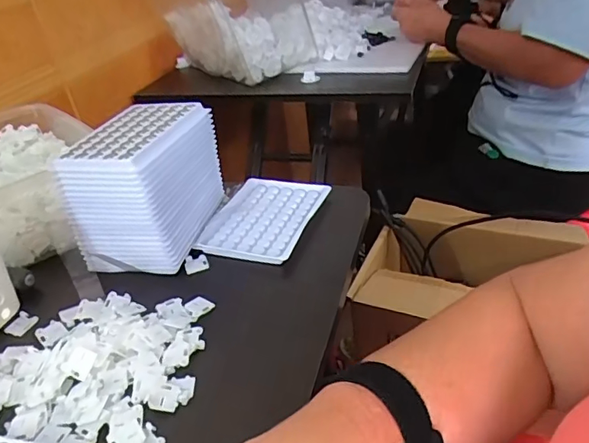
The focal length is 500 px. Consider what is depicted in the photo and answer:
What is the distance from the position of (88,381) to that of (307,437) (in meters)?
0.176

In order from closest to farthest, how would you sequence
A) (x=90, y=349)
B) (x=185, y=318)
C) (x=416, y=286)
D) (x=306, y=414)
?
(x=306, y=414)
(x=90, y=349)
(x=185, y=318)
(x=416, y=286)

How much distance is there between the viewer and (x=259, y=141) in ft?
3.119

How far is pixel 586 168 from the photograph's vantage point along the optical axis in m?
0.859

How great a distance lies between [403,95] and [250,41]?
0.258m

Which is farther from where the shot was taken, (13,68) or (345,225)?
(13,68)

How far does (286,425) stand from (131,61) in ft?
2.681

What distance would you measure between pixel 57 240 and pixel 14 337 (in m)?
0.120

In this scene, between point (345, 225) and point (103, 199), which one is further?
point (345, 225)

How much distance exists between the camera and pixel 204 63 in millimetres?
881

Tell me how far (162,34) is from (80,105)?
0.250m

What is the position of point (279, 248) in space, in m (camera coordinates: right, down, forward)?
(-0.014, 0.025, 0.449)

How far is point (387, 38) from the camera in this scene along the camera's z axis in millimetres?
1007

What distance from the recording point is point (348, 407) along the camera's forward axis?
260mm

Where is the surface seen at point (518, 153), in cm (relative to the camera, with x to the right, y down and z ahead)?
(38.9, -11.9, 86.0)

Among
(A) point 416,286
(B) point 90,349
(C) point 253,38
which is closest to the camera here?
(B) point 90,349

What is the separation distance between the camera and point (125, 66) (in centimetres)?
89.8

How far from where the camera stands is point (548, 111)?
83.6cm

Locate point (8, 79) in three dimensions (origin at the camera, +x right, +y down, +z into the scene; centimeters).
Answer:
(-40.2, -19.9, 69.7)

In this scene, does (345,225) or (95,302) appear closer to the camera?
(95,302)

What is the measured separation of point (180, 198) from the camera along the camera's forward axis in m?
0.449

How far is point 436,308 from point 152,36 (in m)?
0.715

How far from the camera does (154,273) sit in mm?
449
